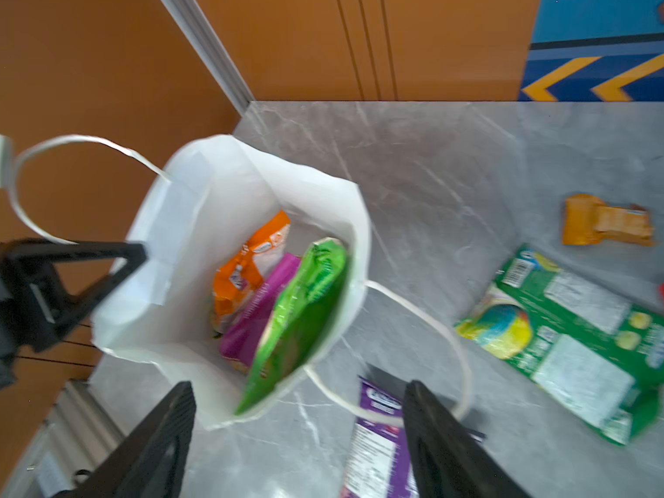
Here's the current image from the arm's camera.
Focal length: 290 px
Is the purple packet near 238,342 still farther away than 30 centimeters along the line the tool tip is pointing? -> No
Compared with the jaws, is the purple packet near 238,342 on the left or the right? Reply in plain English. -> In the photo, the purple packet near 238,342 is found to the left of the gripper.
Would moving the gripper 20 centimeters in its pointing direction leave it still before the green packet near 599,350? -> No
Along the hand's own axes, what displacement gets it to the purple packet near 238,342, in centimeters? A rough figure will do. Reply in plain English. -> Using the gripper's own axes, the move from the fingertips to the purple packet near 238,342 is 6 centimeters to the left, 17 centimeters down and 18 centimeters forward.
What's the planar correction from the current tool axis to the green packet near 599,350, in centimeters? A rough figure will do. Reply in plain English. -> The sideways and vertical offset from the gripper's axis to the green packet near 599,350 is 30 centimeters to the right and 14 centimeters down.
